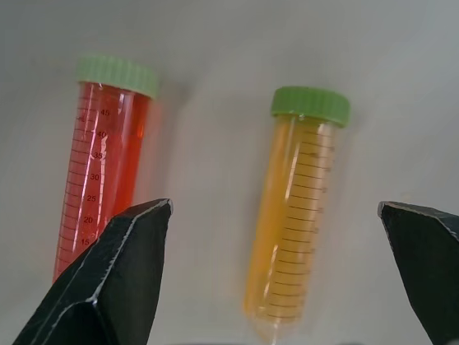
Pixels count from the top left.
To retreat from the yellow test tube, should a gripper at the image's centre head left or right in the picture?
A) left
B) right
A
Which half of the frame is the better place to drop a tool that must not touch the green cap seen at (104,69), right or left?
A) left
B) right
B
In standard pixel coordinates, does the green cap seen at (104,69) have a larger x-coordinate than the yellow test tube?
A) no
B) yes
A
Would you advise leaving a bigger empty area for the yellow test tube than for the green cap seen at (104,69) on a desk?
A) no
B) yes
B
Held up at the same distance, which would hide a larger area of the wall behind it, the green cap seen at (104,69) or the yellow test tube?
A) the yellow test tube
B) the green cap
A
